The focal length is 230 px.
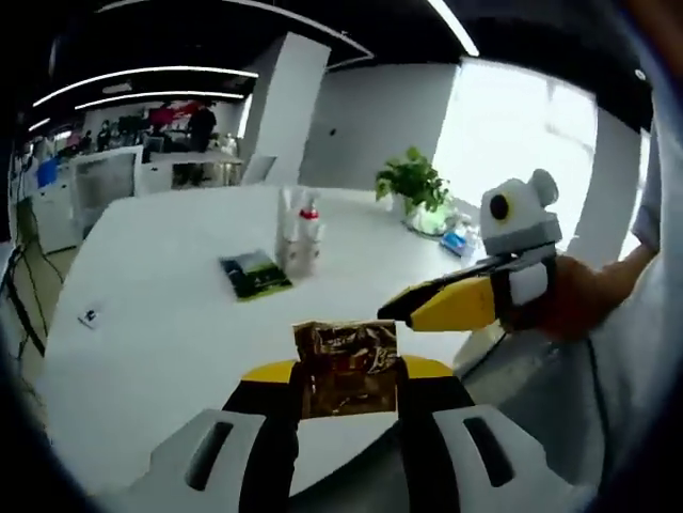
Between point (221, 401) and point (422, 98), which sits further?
point (422, 98)

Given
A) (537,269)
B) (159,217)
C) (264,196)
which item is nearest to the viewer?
(537,269)

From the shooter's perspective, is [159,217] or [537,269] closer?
[537,269]

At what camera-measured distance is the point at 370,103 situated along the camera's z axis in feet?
8.947

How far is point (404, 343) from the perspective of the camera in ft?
1.179

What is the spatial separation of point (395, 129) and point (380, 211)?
203.7cm

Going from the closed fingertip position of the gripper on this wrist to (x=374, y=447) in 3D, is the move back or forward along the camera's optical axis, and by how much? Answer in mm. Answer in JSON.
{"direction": "forward", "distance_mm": 66}

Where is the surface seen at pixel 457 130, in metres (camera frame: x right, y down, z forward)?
(1.285, -1.433, 2.084)

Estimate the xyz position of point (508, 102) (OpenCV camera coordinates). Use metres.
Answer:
(1.771, -1.666, 1.533)

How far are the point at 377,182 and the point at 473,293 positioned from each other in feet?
3.737

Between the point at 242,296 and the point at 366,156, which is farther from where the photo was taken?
the point at 366,156

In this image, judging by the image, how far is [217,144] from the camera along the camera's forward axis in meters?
4.146

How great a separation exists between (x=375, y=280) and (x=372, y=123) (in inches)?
116.79

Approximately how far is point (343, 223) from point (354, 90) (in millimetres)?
3170

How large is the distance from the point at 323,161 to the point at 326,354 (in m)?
3.764

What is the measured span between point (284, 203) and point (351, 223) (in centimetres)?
47.4

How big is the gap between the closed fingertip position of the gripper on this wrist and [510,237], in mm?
159

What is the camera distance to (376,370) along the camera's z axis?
0.114 m

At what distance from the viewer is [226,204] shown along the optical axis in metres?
0.771

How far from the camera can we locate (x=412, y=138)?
2457 millimetres

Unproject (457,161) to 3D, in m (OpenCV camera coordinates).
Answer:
(1.263, -1.058, 2.177)

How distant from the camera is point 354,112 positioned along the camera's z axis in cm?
293.9

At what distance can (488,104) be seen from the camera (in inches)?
67.61

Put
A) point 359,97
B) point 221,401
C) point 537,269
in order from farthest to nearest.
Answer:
1. point 359,97
2. point 221,401
3. point 537,269

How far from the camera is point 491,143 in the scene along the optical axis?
1.837m

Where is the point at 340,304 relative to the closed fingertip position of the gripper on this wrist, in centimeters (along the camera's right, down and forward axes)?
(-0.6, 4.1, 30.0)

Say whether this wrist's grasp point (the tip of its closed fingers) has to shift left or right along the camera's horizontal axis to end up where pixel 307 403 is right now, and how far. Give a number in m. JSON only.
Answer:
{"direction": "left", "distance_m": 0.018}
